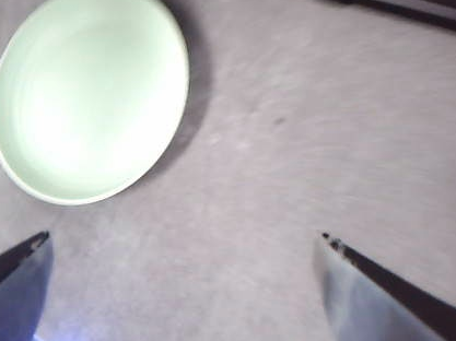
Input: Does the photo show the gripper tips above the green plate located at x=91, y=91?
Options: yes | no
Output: no
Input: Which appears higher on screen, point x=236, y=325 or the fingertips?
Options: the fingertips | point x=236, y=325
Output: the fingertips
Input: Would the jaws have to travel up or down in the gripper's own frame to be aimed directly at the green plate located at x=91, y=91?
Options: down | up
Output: down
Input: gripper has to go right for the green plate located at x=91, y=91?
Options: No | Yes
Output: No
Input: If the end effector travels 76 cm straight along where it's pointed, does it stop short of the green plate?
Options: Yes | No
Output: No
